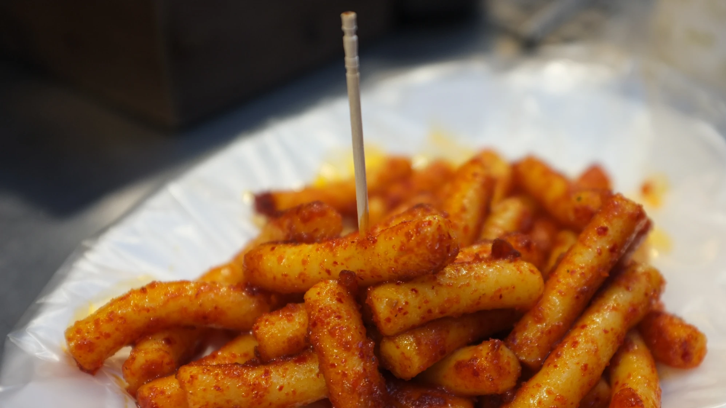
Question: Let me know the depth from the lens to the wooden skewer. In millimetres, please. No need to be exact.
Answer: 213

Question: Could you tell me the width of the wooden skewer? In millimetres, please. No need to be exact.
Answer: 2

